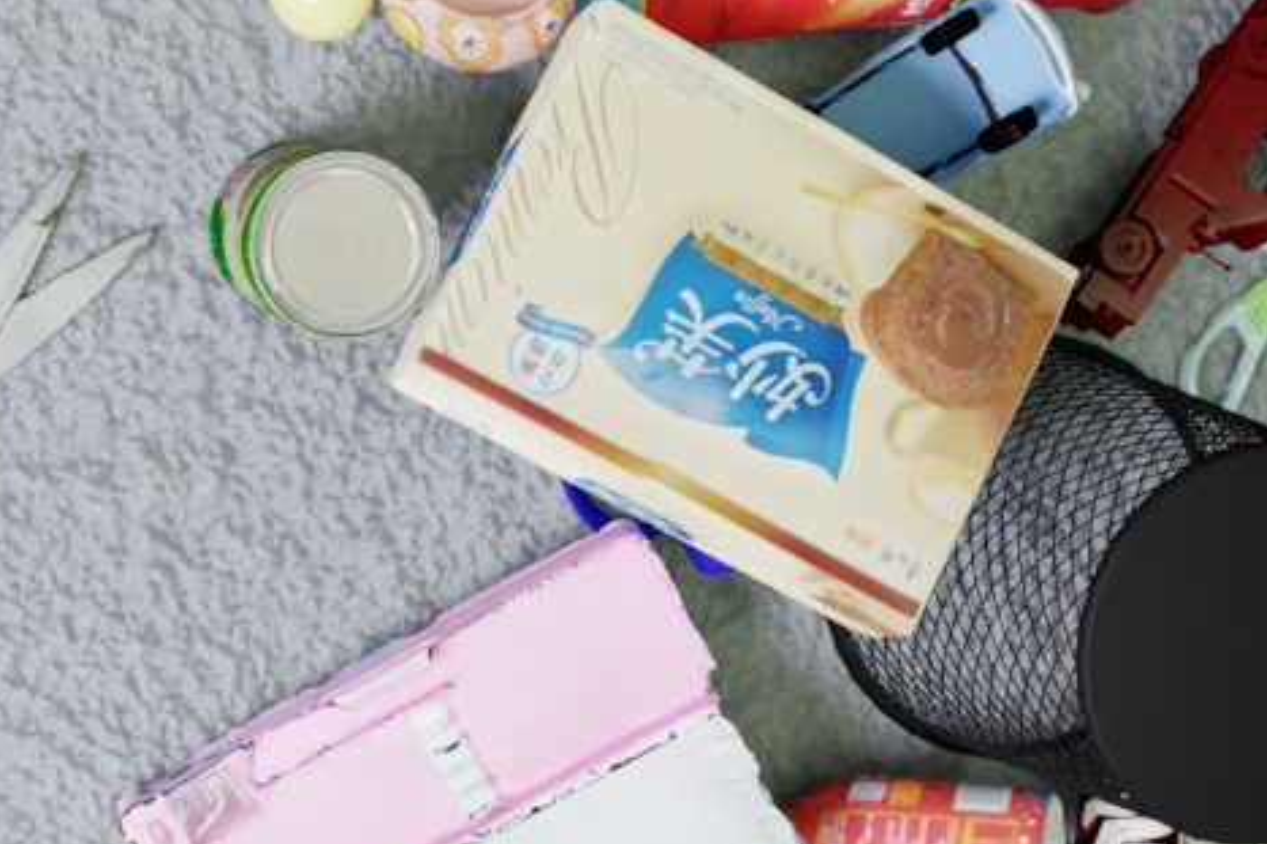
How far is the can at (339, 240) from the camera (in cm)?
89.9
